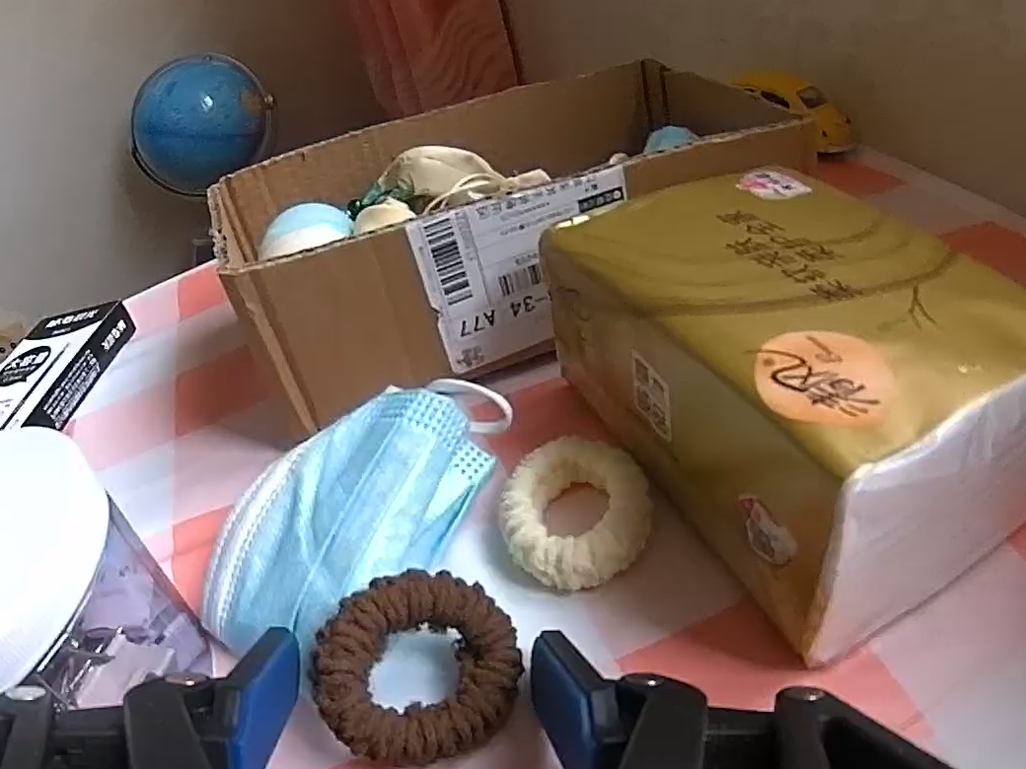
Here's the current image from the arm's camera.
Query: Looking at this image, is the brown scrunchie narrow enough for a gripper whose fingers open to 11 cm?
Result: yes
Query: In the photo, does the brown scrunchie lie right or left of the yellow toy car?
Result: left
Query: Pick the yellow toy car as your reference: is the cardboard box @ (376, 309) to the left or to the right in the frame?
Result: left
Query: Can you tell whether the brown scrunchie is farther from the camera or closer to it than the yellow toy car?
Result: closer
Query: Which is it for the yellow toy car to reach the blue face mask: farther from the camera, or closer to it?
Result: closer
